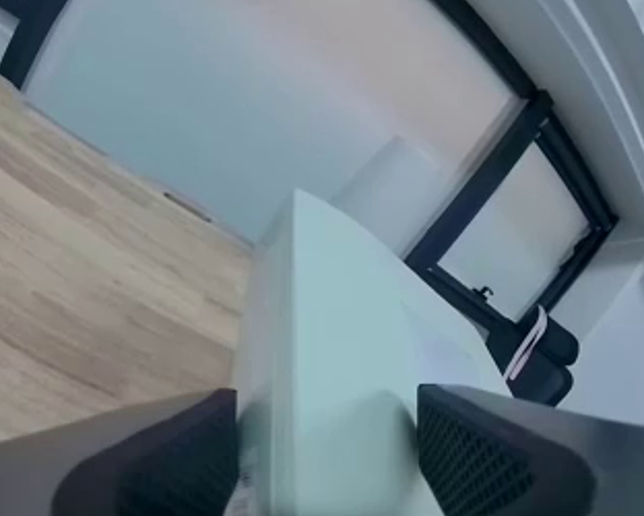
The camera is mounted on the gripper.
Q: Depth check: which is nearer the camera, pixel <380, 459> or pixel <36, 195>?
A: pixel <380, 459>
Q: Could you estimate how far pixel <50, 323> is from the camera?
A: about 236 millimeters
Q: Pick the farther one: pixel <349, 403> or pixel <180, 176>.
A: pixel <180, 176>
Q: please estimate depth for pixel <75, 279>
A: about 295 millimeters
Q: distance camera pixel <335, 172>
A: about 1048 millimeters
